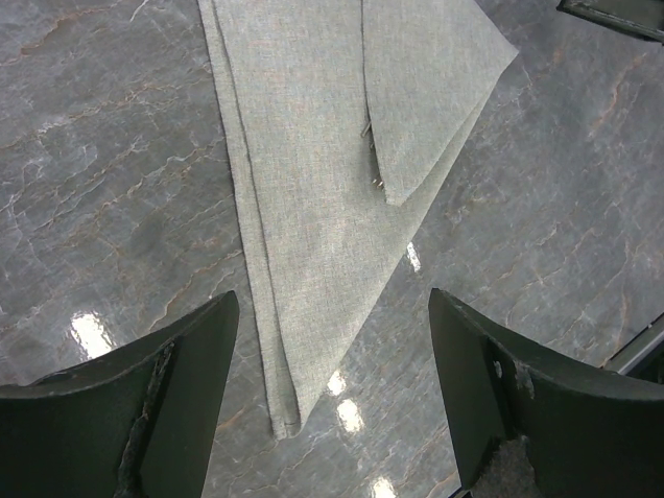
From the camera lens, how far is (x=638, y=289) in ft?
1.724

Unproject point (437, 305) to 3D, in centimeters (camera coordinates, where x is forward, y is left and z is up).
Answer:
(13.7, -3.6, -1.9)

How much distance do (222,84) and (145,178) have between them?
0.310 ft

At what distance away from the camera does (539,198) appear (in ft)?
1.495

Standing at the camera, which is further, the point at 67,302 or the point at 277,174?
the point at 277,174

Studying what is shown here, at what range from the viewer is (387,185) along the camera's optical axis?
376 millimetres

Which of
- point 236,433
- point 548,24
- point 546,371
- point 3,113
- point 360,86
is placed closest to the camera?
point 546,371

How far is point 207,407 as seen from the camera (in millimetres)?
115

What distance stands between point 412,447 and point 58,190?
356mm

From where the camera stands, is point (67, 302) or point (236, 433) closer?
point (67, 302)

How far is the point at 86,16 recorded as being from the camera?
0.283 m

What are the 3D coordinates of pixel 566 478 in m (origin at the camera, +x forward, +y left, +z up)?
(0.064, -0.038, -0.037)

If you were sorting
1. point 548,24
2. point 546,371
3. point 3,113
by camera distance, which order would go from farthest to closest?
point 548,24, point 3,113, point 546,371

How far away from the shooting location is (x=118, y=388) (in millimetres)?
70

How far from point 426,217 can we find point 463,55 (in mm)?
176

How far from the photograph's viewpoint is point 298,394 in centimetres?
33.3

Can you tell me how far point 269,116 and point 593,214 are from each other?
0.410 metres

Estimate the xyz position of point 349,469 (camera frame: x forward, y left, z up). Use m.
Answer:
(0.350, -0.015, -0.190)

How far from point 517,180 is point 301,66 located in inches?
10.27

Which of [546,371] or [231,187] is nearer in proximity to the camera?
[546,371]

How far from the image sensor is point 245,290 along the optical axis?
32.0cm

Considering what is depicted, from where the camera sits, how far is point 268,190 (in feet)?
1.081

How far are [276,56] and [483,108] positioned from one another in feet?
0.739
